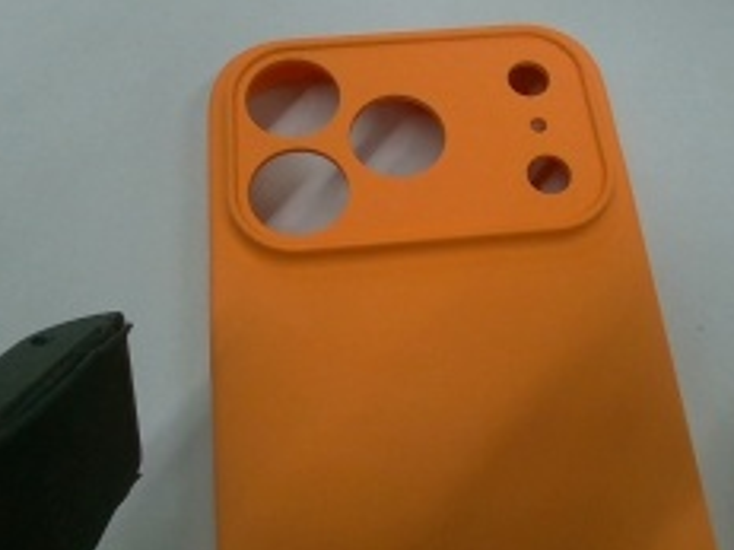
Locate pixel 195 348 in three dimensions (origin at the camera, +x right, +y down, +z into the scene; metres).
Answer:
(-0.030, 0.013, 0.123)

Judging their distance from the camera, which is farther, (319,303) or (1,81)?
(1,81)

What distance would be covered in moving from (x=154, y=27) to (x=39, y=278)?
0.192ft

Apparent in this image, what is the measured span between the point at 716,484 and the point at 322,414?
0.223 ft

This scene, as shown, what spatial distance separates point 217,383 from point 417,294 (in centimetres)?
3.5

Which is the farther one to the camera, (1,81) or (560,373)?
(1,81)

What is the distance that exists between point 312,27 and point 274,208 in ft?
0.142

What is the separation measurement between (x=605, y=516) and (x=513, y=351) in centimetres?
2.9

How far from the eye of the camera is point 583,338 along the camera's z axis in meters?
0.111

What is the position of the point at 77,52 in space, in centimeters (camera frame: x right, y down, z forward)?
(-6.0, -4.6, 14.6)

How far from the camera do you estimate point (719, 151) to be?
13.7 cm

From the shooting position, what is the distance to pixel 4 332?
124 mm

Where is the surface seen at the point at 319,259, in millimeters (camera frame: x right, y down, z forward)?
(-8, -3, 117)

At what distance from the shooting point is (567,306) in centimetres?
11.3

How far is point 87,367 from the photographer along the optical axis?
7.7cm

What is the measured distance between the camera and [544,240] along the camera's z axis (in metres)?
0.118

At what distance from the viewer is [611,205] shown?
0.120m

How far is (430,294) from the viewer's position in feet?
0.375

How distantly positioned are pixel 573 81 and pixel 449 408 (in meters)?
0.065

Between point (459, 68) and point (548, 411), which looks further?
point (459, 68)

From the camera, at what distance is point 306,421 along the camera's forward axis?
107 millimetres
